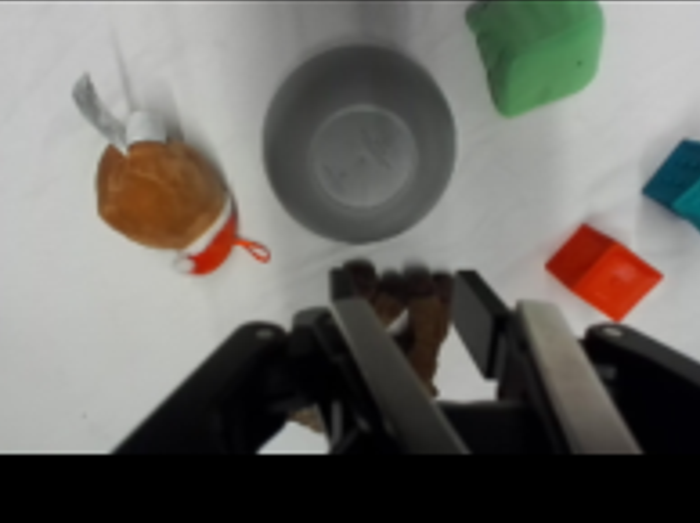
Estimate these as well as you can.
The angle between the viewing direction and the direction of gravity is 21°.
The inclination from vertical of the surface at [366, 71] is 46°.
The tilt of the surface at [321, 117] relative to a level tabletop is 25°.
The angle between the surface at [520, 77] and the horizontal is 27°.
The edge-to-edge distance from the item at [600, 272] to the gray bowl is 135 millimetres.
